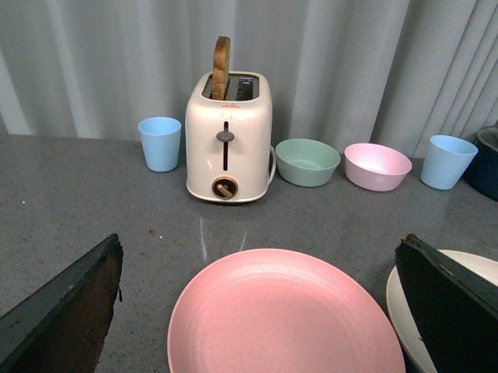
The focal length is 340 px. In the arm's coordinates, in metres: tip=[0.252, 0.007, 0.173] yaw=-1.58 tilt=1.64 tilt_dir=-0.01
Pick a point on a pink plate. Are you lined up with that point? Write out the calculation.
Pink plate: at (284, 313)
Where the gripper would land, going straight down: below the image
Error right in the image ≈ 0.063 m
Error up in the image ≈ 0.195 m
Image right, in the arm's axes = (cos(yaw), sin(yaw)) = (cos(-1.58), sin(-1.58)) = (-0.009, -1.000)
Image up, in the arm's axes = (-sin(yaw), cos(yaw)) = (1.000, -0.009)
Move = error right · image right + error up · image up = 0.063 · (-0.009, -1.000) + 0.195 · (1.000, -0.009) = (0.194, -0.065) m
Target = tip + move = (0.252, 0.007) + (0.194, -0.065) = (0.446, -0.058) m
Length of the move = √(0.194² + (-0.065)²) = 0.205 m
Lined up (within 0.02 m)? 0.205 ≥ 0.02, so no
